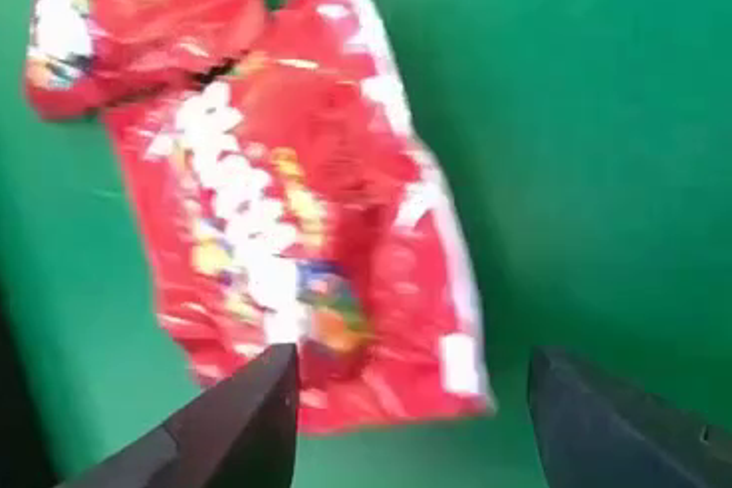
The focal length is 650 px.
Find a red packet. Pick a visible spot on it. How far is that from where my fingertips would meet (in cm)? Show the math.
Where the fingertips would meet: at (423, 376), depth ≈ 11.0 cm
Red packet: at (290, 197), depth ≈ 11.9 cm
Ahead = object depth − fingertip depth = 11.9 − 11.0 = 0.9 cm
Right of the fingertips ≈ -2.4 cm
Down from the fingertips ≈ -3.1 cm
Total distance = √(ahead² + right² + down²) = √(0.9² + (-2.4)² + (-3.1)²) = 4.0 cm
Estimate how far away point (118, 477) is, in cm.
6.1
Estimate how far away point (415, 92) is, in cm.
12.8
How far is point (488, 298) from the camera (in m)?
0.12
